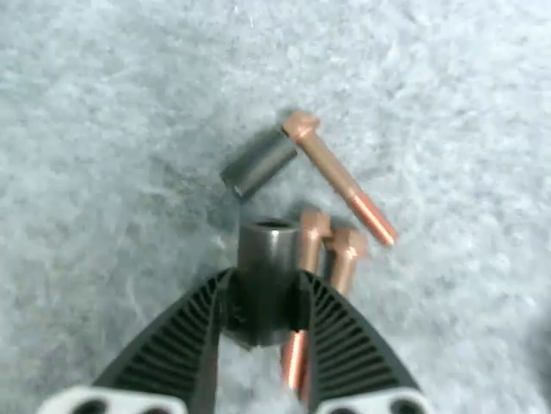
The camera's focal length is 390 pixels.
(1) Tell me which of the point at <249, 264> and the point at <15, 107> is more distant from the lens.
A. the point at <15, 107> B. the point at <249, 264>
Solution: A. the point at <15, 107>
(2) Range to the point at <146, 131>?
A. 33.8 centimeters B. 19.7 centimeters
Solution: B. 19.7 centimeters
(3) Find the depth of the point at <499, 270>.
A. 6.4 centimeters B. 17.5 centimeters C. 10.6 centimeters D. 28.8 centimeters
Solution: B. 17.5 centimeters
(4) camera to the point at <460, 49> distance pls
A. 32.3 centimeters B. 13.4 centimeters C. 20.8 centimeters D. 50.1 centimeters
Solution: C. 20.8 centimeters
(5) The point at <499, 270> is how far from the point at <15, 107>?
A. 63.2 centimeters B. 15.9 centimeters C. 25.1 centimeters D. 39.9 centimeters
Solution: C. 25.1 centimeters
